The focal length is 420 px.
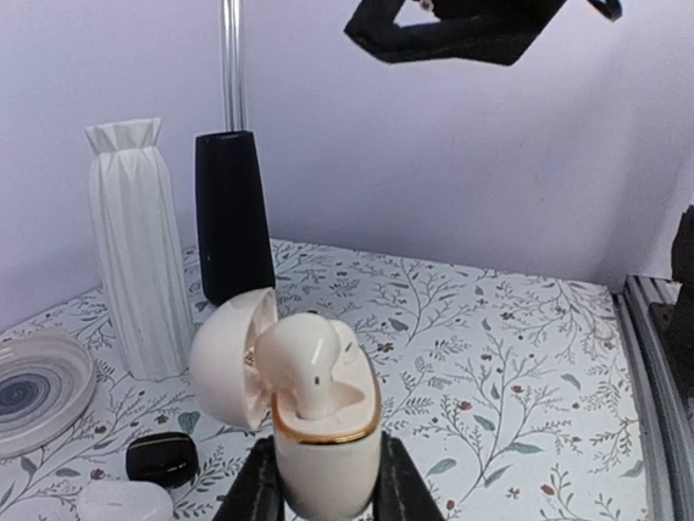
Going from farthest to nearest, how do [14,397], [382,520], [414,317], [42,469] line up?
[414,317] → [14,397] → [42,469] → [382,520]

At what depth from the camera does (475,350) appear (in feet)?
1.347

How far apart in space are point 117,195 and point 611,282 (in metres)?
0.682

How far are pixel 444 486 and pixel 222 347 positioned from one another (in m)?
0.243

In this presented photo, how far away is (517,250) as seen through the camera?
0.641 m

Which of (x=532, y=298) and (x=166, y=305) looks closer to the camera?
(x=166, y=305)

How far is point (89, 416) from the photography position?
0.302 meters

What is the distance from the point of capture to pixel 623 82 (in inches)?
18.79

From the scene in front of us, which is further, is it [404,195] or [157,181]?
[404,195]

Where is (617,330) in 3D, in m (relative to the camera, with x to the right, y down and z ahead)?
(0.323, 0.085, 0.422)

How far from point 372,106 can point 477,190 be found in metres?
0.224

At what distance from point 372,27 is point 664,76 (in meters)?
0.598

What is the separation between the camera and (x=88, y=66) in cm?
48.6

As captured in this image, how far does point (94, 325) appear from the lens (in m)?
0.456

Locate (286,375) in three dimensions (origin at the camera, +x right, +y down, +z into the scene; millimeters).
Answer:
(-11, 21, 73)

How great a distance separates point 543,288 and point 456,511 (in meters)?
0.389

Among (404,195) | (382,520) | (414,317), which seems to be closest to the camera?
(382,520)

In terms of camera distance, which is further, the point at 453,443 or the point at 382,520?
the point at 453,443

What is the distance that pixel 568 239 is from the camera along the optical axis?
0.595 m

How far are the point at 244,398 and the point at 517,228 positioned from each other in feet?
2.083

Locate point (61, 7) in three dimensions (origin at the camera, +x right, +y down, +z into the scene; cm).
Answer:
(-40.3, -35.8, 41.7)

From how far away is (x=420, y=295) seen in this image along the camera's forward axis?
1.759 feet

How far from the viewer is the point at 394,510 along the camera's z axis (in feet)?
0.208
